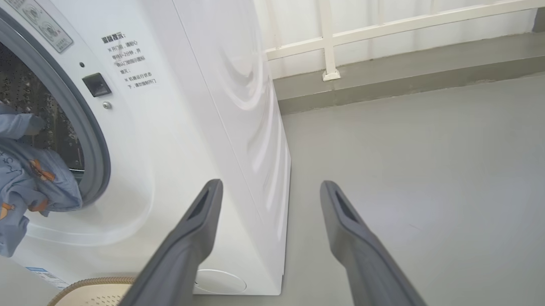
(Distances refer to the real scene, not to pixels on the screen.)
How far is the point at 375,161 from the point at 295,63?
22.41 inches

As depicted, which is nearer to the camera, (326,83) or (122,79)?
(122,79)

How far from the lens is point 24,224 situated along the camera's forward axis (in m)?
0.28

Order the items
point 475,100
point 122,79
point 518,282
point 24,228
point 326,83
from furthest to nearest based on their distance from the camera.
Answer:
point 326,83 → point 475,100 → point 518,282 → point 24,228 → point 122,79

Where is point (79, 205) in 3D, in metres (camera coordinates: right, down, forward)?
(-0.273, 0.075, 0.339)

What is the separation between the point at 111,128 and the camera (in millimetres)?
267

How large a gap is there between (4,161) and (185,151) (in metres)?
0.22

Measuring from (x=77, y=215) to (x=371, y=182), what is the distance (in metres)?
0.62

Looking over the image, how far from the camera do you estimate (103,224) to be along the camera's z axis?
394 mm

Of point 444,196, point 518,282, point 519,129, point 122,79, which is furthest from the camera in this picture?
point 519,129

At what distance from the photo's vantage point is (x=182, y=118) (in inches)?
8.94

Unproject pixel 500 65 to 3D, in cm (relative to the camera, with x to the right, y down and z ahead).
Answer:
(77.0, -29.5, 82.9)

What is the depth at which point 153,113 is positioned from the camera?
0.23 metres

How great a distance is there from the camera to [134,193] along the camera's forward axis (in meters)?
0.33

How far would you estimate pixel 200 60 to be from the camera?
24.7 cm

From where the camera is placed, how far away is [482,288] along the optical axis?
1.336 feet

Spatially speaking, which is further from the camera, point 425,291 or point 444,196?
point 444,196

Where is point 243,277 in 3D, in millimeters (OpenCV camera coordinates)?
(-49, 207, 416)

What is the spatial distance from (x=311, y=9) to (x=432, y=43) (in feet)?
1.74

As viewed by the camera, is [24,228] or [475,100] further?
[475,100]

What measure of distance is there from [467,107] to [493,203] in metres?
0.40

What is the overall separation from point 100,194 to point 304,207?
1.444ft

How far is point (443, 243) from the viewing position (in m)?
0.48
